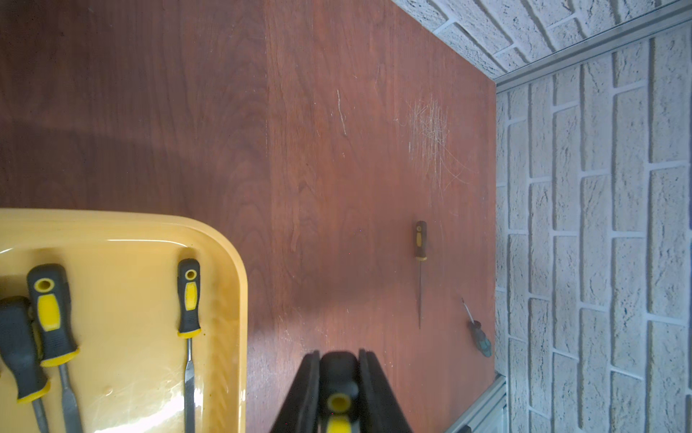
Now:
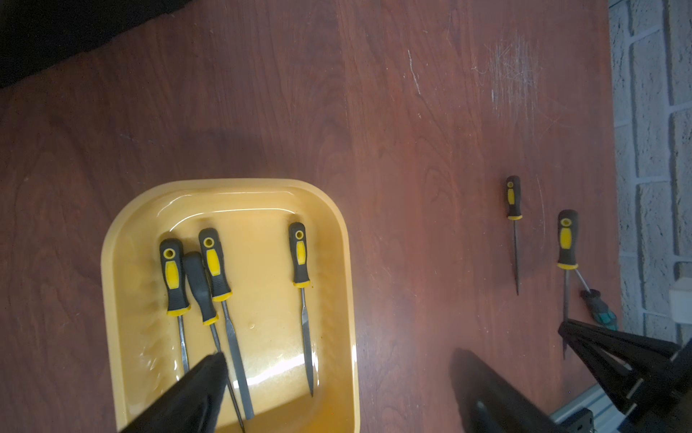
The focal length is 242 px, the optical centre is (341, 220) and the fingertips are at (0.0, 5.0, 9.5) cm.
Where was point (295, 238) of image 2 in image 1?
[185, 278]
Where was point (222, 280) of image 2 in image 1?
[62, 336]
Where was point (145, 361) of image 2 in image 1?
out of view
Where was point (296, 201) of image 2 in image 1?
[191, 235]
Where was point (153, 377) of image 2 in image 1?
out of view
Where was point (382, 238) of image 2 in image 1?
[295, 277]
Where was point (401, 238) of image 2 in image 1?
[315, 277]
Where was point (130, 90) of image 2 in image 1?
out of view
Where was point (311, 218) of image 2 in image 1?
[210, 254]
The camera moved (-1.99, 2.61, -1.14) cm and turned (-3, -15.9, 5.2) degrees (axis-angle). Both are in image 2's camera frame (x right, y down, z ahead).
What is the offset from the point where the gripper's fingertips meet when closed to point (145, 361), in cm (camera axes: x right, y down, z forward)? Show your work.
Same point in image 1: out of view, so can't triangulate
Depth by eye ≈ 17.8 cm
Right of the camera ≈ -14.5 cm
Down from the camera ≈ 9.7 cm
From the fingertips = (right, down, depth) - fingertips = (-14.5, 9.7, 17.8) - (0.0, 5.0, 9.5) = (-14.5, 4.7, 8.3) cm
Would closing now pinch that exact spot? no
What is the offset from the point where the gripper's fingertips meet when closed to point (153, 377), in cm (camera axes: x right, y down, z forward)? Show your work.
Same point in image 1: out of view, so can't triangulate
Depth by eye ≈ 18.5 cm
Right of the camera ≈ -14.4 cm
Down from the camera ≈ 11.3 cm
From the fingertips = (right, down, depth) - fingertips = (-14.4, 11.3, 18.5) - (0.0, 5.0, 9.5) = (-14.4, 6.3, 9.0) cm
Would closing now pinch that exact spot? no
